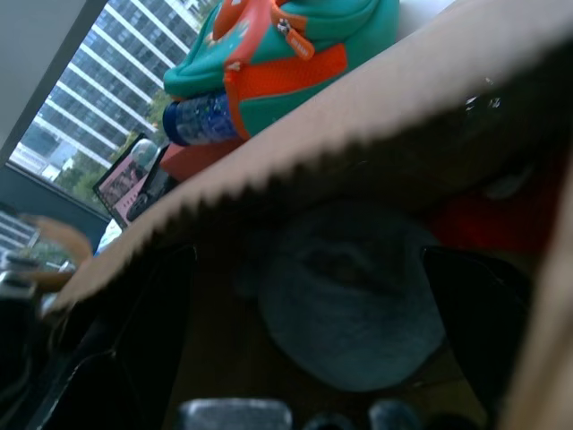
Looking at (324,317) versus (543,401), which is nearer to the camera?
(543,401)

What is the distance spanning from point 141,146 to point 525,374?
846 mm

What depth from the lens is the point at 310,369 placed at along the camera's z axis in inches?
5.13

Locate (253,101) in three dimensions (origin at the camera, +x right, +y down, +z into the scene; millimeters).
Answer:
(-24, -96, 299)

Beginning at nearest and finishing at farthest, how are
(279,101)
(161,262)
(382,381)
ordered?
(161,262) < (382,381) < (279,101)

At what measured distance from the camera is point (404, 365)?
0.119 metres

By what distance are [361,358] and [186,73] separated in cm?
33.2

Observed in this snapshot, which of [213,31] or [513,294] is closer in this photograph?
[513,294]

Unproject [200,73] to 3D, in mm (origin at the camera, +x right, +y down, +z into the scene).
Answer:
(-79, -137, 340)

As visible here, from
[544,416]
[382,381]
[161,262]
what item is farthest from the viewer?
[382,381]

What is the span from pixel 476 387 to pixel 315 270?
67mm

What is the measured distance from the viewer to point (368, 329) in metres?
0.122

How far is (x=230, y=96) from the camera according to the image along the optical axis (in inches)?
12.24

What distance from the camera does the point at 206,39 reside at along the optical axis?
1.426 ft

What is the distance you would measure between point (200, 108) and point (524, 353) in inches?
12.90

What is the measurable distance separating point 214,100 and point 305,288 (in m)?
0.251

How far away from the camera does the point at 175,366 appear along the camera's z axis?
0.077 m

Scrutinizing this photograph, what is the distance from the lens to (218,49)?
1.154 feet

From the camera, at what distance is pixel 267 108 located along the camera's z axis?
0.981 feet

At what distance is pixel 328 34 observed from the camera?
0.873 feet

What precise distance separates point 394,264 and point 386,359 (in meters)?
0.032

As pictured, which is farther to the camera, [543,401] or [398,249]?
[398,249]

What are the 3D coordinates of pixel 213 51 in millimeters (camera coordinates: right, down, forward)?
(-72, -172, 370)
